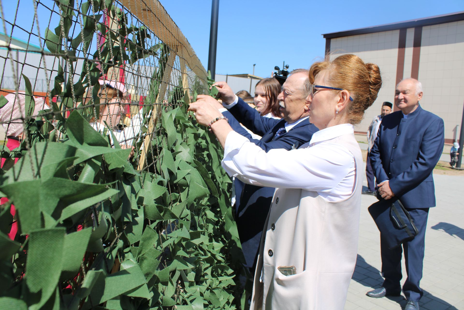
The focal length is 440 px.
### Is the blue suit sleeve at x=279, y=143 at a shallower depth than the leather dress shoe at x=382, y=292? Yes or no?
yes

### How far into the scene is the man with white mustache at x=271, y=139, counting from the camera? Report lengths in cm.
237 centimeters

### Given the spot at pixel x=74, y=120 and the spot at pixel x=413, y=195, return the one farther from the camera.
the spot at pixel x=413, y=195

